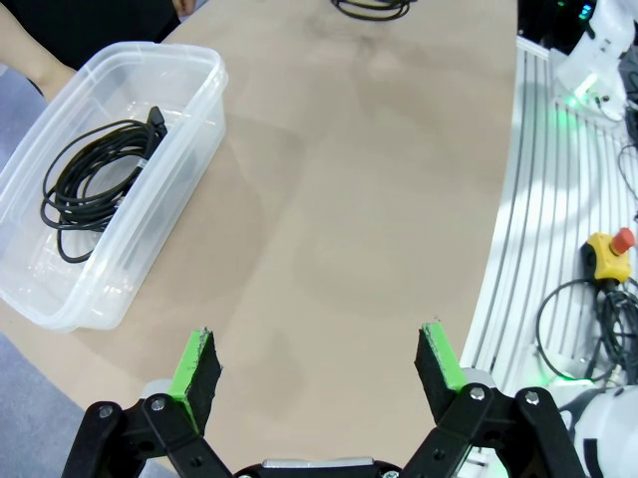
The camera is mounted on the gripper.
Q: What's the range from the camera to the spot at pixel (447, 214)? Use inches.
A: Roughly 15.8 inches.
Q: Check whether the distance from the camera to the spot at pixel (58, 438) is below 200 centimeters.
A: Yep.
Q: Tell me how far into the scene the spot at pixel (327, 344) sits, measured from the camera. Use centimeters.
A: Roughly 34.7 centimeters.
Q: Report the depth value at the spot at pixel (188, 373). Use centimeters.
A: Roughly 10.8 centimeters.
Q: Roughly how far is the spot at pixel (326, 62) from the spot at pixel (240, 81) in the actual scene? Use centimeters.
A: Roughly 13.2 centimeters.
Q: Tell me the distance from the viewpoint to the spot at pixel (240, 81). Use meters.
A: Roughly 0.484 meters.
